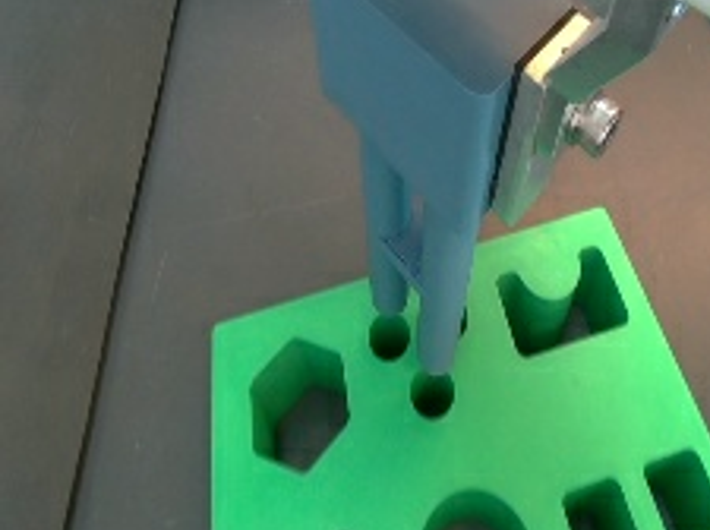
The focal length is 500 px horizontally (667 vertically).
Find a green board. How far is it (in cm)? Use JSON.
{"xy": [566, 421], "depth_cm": 23.4}
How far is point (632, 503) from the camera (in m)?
0.216
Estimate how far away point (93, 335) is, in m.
0.315
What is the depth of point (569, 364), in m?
0.247
